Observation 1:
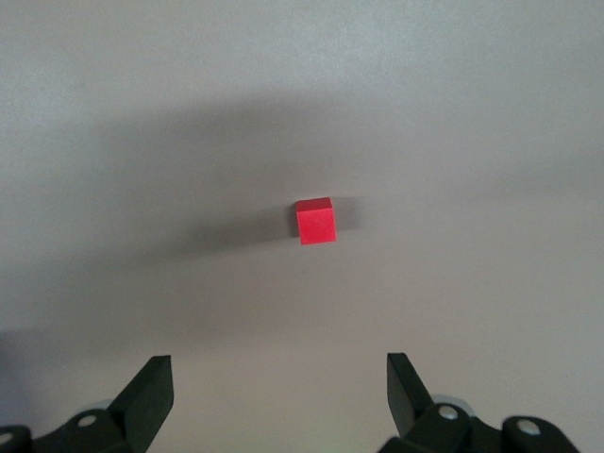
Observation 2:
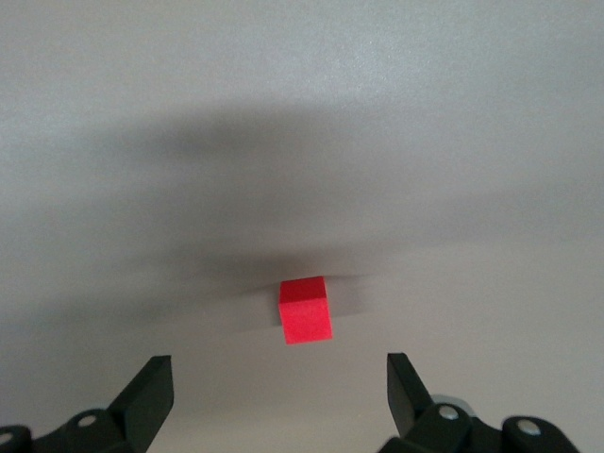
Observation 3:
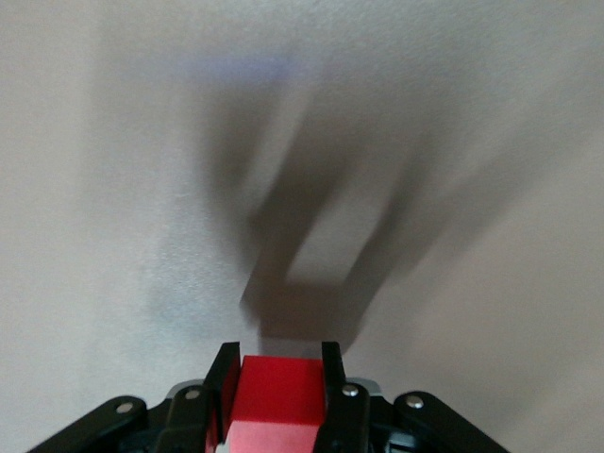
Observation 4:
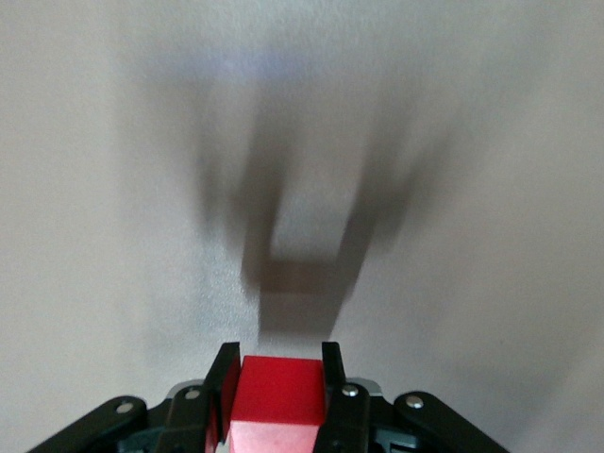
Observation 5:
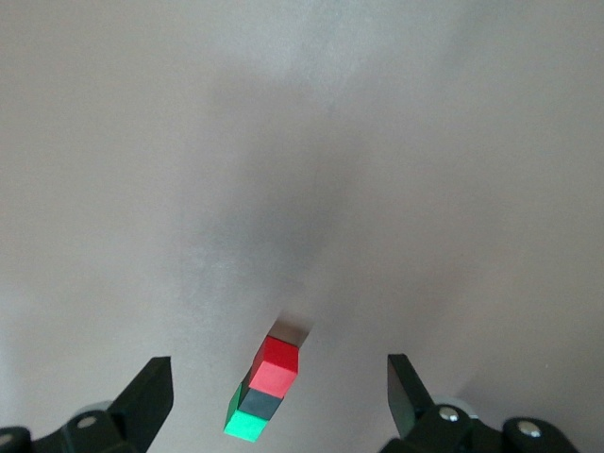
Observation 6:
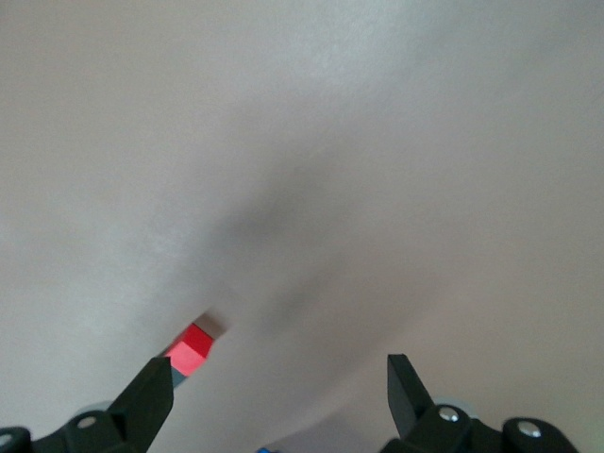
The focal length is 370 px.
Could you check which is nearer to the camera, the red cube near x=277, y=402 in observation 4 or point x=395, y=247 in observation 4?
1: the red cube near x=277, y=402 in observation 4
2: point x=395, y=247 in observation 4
1
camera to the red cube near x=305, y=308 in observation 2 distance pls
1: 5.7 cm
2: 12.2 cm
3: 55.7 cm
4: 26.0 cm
4
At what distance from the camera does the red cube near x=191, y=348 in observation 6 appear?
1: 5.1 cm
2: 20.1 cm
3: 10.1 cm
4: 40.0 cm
4
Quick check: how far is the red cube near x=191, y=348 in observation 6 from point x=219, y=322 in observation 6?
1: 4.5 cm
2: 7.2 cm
1
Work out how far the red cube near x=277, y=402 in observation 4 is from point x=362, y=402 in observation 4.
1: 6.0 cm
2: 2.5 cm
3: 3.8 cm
3
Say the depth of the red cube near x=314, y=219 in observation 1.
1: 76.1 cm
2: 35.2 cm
2
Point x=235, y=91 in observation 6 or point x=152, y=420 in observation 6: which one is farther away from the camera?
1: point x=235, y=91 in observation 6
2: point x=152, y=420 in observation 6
1
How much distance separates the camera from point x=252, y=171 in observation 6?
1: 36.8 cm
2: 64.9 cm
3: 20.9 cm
1
